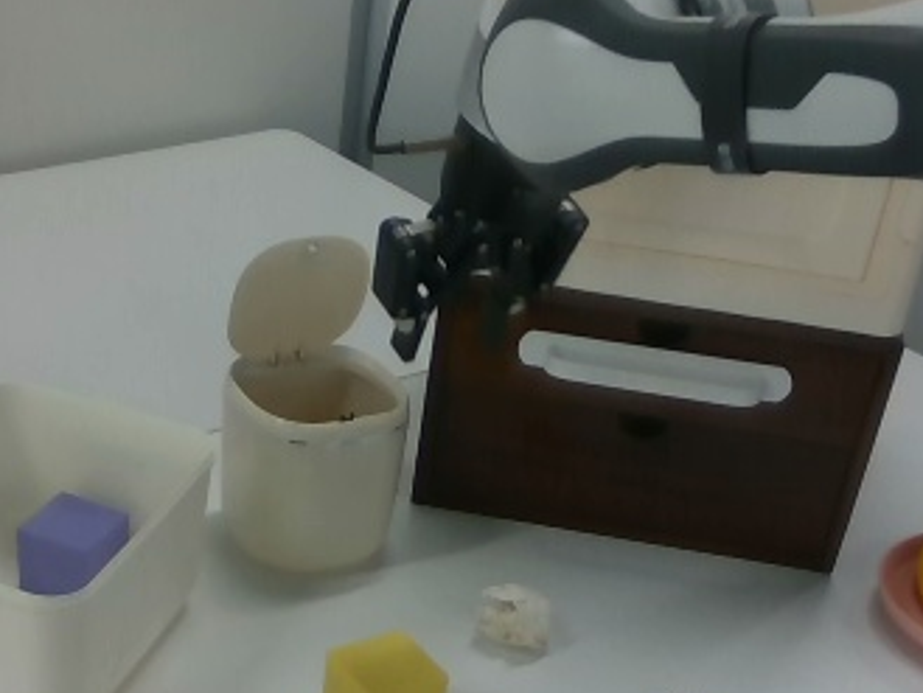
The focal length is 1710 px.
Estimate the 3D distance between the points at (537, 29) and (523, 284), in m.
0.302
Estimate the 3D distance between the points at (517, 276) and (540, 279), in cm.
3.0
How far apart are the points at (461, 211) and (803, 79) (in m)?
0.319
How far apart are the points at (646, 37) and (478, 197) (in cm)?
23.7
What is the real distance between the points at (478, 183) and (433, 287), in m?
0.082
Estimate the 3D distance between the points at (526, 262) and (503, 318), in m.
0.055
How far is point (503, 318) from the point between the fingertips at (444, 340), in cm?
4.1
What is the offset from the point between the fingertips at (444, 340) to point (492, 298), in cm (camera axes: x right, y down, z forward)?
3.0, -2.7, -0.6
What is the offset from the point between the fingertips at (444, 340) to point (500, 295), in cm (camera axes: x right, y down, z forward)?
3.5, -2.7, -1.4
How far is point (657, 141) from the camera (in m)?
0.770
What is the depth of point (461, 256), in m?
1.034
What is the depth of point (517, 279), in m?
1.069
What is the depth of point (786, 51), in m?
0.715
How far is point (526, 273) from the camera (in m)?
1.068
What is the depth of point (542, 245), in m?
1.087
